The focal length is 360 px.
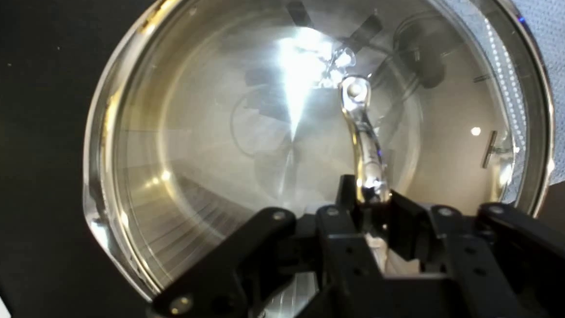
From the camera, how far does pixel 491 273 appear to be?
8.5 cm

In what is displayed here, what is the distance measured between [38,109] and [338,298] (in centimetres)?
31.9

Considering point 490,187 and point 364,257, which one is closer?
point 364,257

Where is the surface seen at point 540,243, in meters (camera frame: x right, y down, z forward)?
(0.078, 0.025, 0.105)

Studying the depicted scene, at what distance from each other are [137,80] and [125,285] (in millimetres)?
245

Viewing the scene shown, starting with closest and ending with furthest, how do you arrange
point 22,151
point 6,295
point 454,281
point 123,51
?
point 454,281 → point 123,51 → point 22,151 → point 6,295

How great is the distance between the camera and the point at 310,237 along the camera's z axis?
0.385 ft

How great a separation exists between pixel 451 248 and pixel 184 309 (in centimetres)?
7.2

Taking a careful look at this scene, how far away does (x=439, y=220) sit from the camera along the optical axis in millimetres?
118

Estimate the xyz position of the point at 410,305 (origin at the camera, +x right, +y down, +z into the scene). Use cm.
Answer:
(3.1, 3.6, 8.5)

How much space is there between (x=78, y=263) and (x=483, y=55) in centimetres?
37.5

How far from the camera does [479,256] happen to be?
0.093 meters

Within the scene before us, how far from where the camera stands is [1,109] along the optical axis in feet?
0.999

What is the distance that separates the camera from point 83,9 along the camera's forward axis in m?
0.288

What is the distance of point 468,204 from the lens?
0.728ft

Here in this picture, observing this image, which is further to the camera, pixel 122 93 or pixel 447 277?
pixel 122 93

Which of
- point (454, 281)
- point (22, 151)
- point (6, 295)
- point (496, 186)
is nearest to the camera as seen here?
point (454, 281)

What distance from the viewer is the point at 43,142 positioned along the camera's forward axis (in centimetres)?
31.3

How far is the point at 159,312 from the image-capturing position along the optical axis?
0.263ft

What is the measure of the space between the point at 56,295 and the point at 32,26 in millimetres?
246

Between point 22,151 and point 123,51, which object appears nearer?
point 123,51

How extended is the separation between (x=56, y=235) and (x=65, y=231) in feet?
0.033

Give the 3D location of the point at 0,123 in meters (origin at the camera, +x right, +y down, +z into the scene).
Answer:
(-0.236, -0.029, 0.308)
